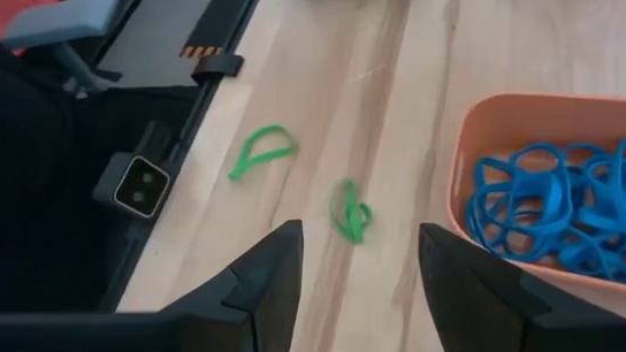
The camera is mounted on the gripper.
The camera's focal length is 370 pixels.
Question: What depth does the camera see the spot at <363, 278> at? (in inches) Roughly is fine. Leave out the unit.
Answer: 10

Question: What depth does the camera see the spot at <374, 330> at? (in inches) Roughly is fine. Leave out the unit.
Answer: 10

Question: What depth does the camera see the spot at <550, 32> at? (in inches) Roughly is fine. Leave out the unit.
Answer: 12

